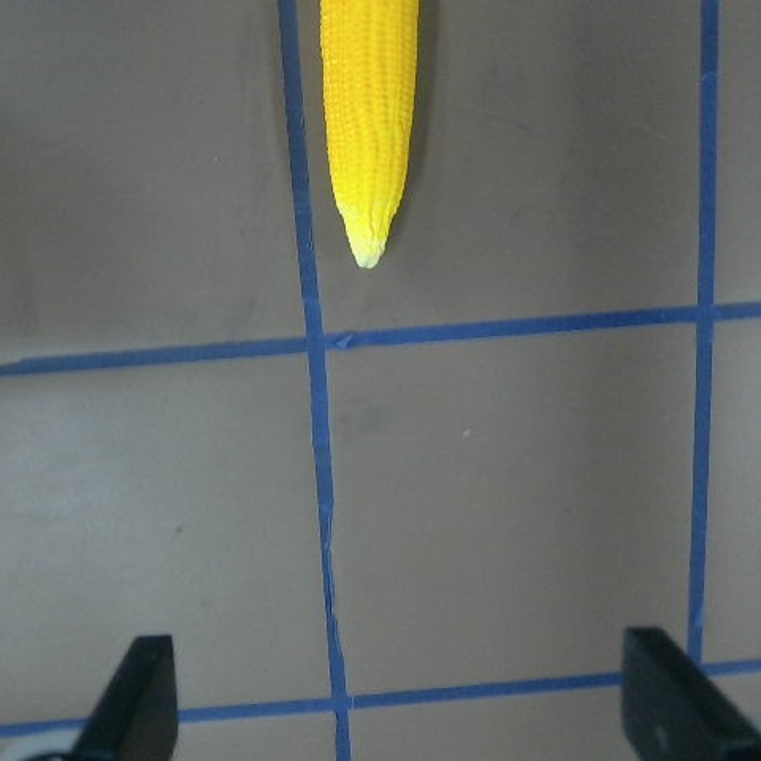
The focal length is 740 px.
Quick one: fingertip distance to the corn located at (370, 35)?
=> Distance from the claw tips to the corn located at (370, 35) is estimated at 30.5 cm.
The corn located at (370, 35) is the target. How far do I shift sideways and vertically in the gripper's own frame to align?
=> The alignment correction needed for the corn located at (370, 35) in the gripper's frame is 0.1 cm to the right and 20.7 cm up.
